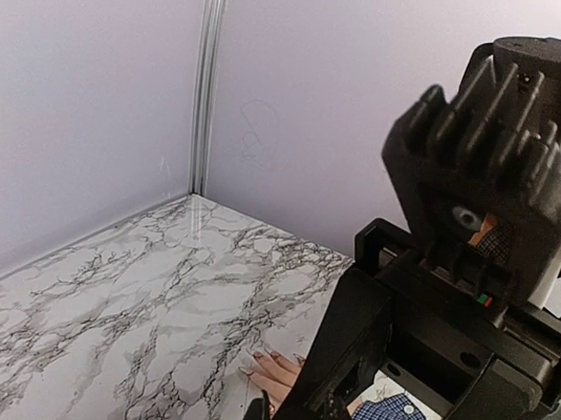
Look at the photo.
* **point (516, 221) depth (mm):** 47
* **farther from camera (the nails at (257, 358) vs point (511, 290)):** nails at (257, 358)
* **distance point (16, 136) to the nails at (257, 358) (mm):** 504
* **point (264, 141) camera distance (mm):** 768
